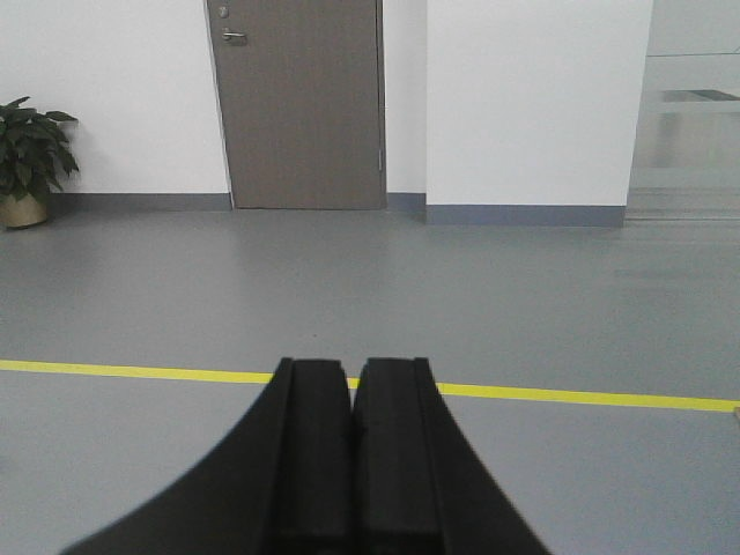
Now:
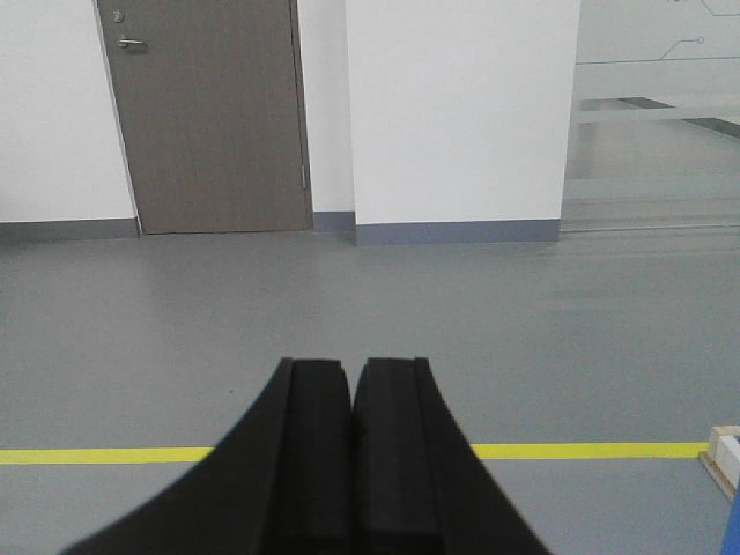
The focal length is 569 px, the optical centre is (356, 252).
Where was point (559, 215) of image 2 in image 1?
[624, 202]
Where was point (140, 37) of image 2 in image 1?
[242, 30]
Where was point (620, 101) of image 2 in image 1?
[695, 93]
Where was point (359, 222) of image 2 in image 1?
[429, 203]
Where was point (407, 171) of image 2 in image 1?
[478, 156]
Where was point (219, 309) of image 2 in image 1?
[303, 272]
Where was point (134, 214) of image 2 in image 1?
[228, 189]
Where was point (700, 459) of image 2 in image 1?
[734, 414]
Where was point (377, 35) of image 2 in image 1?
[456, 28]
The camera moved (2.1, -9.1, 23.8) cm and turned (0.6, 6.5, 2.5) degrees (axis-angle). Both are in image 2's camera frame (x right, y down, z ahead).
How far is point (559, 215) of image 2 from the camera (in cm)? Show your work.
Same point in image 1: (624, 202)
Lens distortion: small
Without the rotation = (624, 202) rotated by (-0.6, -6.5, -2.5) degrees = (546, 200)
Shift in y = 200 − 215 = -15 px
Pixels from centre = 200 − 252 = -52 px
Depth = (focal length × move down − pixels from centre × move ahead) / shift = (569 × (-9.1) − (-52) × 23.8) / (-15) = (-5177.9 − (-1237.6)) / (-15) = -3940.3 / (-15) = 262.7 cm
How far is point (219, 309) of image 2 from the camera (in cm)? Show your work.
Same point in image 1: (303, 272)
Lens distortion: small
Without the rotation = (303, 272) rotated by (-0.6, -6.5, -2.5) degrees = (238, 282)
Shift in y = 282 − 309 = -27 px
Pixels from centre = 282 − 252 = 30 px
Depth = (focal length × move down − pixels from centre × move ahead) / shift = (569 × (-9.1) − 30 × 23.8) / (-27) = (-5177.9 − 714) / (-27) = -5891.9 / (-27) = 218.2 cm
